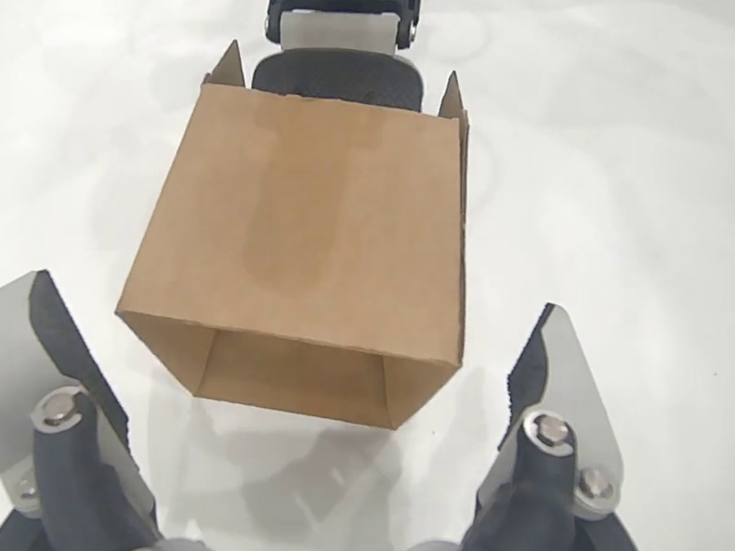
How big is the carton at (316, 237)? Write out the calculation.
Physical size ≈ 8.2 cm
Endpoints: (152, 214), (463, 258)
Apparent size = sqrt((463 - 152)^2 + (258 - 214)^2) = 314 px
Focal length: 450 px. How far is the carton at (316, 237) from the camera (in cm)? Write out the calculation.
Depth = focal length * physical size / apparent size = 450 * 8.2 / 314 = 11.8 cm
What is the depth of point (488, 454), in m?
0.166
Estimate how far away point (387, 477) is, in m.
0.162
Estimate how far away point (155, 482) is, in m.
0.158
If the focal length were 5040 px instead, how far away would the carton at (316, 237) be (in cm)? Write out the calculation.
Depth = focal length * physical size / apparent size = 5040 * 8.2 / 314 = 131.6 cm
